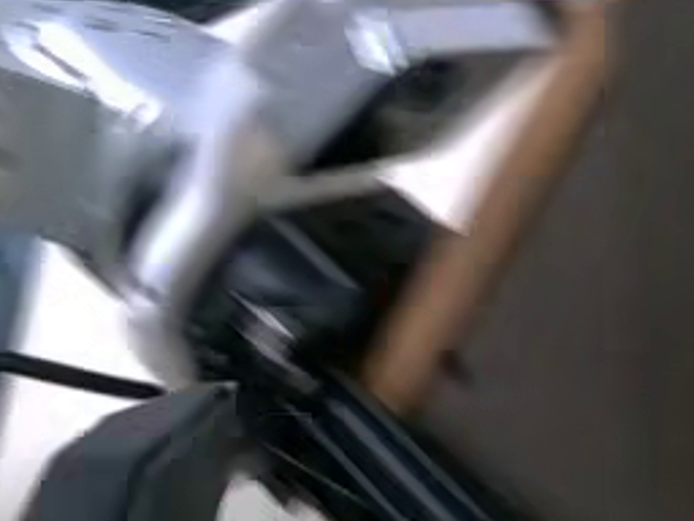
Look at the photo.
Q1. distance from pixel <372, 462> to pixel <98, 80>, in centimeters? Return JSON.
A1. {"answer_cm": 11.0}

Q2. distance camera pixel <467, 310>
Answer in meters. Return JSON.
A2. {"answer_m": 0.184}

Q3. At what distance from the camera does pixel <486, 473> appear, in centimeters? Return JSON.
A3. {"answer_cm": 18.5}

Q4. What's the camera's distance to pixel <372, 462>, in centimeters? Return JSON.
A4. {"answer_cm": 18.9}

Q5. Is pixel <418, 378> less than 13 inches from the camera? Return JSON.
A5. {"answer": true}

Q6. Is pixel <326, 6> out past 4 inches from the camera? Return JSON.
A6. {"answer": true}

